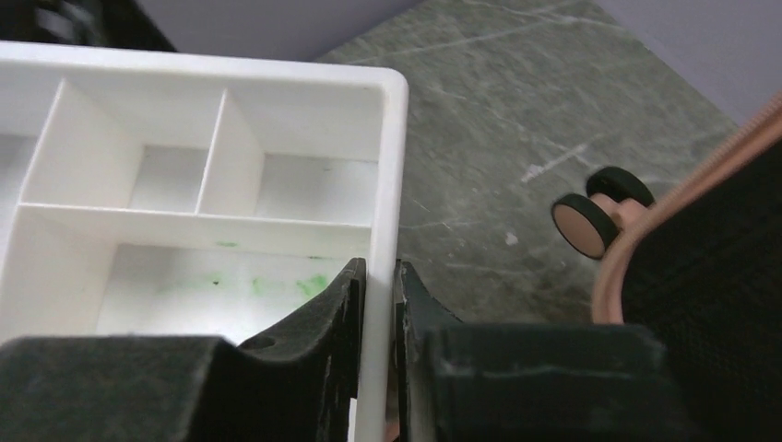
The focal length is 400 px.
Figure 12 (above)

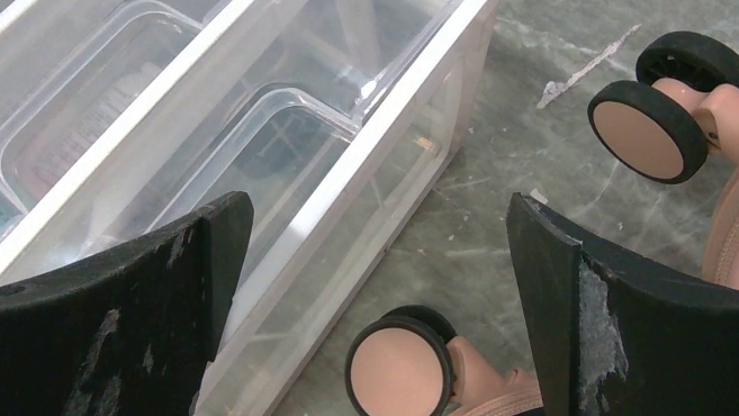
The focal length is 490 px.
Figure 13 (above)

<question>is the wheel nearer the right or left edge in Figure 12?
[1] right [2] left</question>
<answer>[1]</answer>
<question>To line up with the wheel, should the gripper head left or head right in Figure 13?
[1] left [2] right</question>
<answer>[2]</answer>
